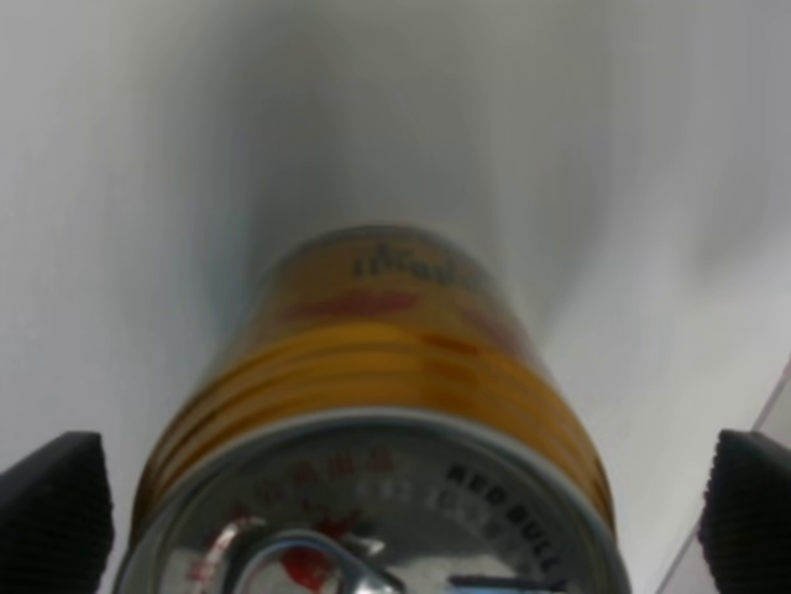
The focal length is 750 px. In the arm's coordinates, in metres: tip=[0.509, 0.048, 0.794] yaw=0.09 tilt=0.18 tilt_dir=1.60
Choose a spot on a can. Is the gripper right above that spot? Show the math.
Can: pixel (383, 438)
Spot straight below the gripper: (399, 382)
Error right in the image ≈ -0.006 m
Error up in the image ≈ 0.019 m, ignoring height (the point only appears below the landing spot because of the viewpoint)
Image right, in the arm's axes = (cos(yaw), sin(yaw)) = (cos(0.09), sin(0.09)) = (0.996, 0.090)
Image up, in the arm's axes = (-sin(yaw), cos(yaw)) = (-0.090, 0.996)
Move = error right × image right + error up × image up = -0.006 × (0.996, 0.090) + 0.019 × (-0.090, 0.996) = (-0.008, 0.018) m
Goal = tip + move = (0.509, 0.048) + (-0.008, 0.018) = (0.501, 0.066) m
Length of the move = √((-0.008)² + 0.018²) = 0.01970 m
Lined up (within 0.02 m)? 0.01970 < 0.02, so yes
